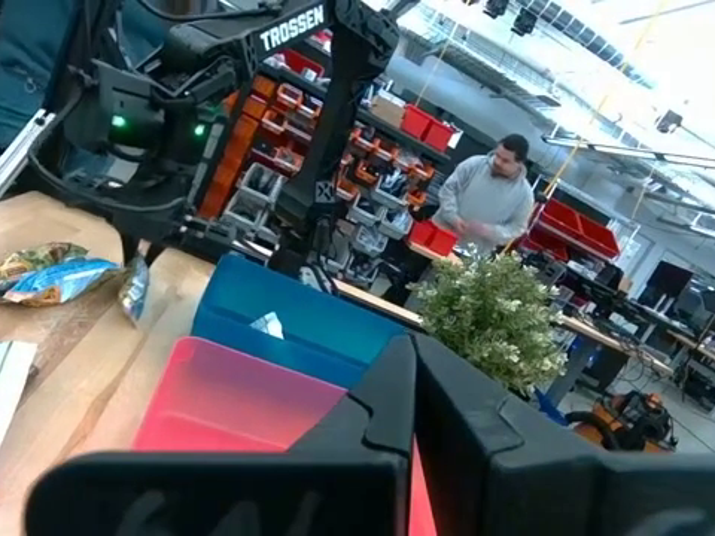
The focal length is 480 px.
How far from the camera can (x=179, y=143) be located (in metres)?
0.466

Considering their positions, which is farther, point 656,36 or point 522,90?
point 522,90

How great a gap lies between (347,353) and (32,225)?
0.400m

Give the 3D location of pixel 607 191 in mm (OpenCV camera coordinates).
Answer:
(2342, -720, 4484)

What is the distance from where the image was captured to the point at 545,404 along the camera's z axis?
9.085 feet

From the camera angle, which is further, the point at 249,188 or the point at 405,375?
the point at 249,188

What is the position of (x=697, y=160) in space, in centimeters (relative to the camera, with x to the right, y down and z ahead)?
(301.0, -95.5, 419.9)

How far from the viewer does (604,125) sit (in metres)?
4.369

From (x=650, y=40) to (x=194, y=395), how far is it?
448.7cm

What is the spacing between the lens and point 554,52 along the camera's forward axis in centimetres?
416.0

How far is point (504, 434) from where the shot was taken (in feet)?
0.205

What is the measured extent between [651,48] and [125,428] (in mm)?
4608

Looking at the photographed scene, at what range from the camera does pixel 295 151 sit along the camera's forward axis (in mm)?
2342

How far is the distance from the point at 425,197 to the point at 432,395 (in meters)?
2.237

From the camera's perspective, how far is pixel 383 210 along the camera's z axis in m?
2.212

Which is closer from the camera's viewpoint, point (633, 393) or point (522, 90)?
point (633, 393)

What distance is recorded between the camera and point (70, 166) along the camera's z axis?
0.651 m
